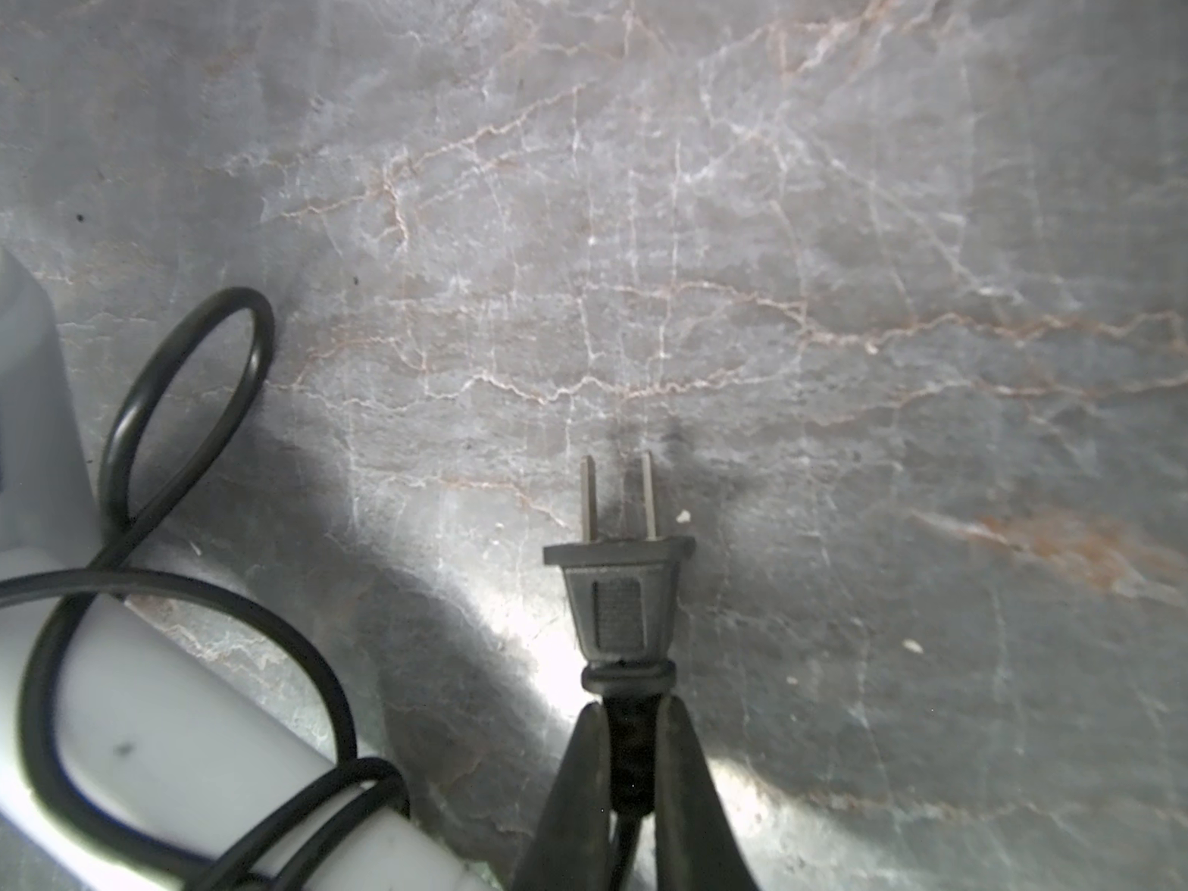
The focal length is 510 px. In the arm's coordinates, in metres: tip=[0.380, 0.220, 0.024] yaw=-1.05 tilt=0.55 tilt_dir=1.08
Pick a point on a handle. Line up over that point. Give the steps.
Handle: pixel (154, 738)
Spot straight below the gripper: (634, 724)
Offset right in the picture ≈ -0.090 m
Offset up in the picture ≈ -0.005 m
Picture right, in the arm's axes = (cos(yaw), sin(yaw)) = (cos(-1.05), sin(-1.05)) = (0.498, -0.867)
Picture up, in the arm's axes = (-sin(yaw), cos(yaw)) = (0.867, 0.498)
Move = offset right * picture right + offset up * picture up = -0.090 * (0.498, -0.867) + (-0.005) * (0.867, 0.498) = (-0.049, 0.076) m
Target = tip + move = (0.380, 0.220) + (-0.049, 0.076) = (0.331, 0.296) m
Distance to move = sqrt((-0.049)^2 + 0.076^2) = 0.090 m
Lined up before moving (within 0.02 m)? 0.090 >= 0.02, so no
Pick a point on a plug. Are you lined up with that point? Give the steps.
Plug: pixel (620, 596)
Spot straight below the gripper: (634, 724)
Offset right in the picture ≈ -0.001 m
Offset up in the picture ≈ 0.024 m
Picture right, in the arm's axes = (cos(yaw), sin(yaw)) = (cos(-1.05), sin(-1.05)) = (0.498, -0.867)
Picture up, in the arm's axes = (-sin(yaw), cos(yaw)) = (0.867, 0.498)
Move = offset right * picture right + offset up * picture up = -0.001 * (0.498, -0.867) + 0.024 * (0.867, 0.498) = (0.020, 0.013) m
Target = tip + move = (0.380, 0.220) + (0.020, 0.013) = (0.400, 0.233) m
Distance to move = sqrt(0.020^2 + 0.013^2) = 0.024 m
Lined up (within 0.02 m)? 0.024 >= 0.02, so no
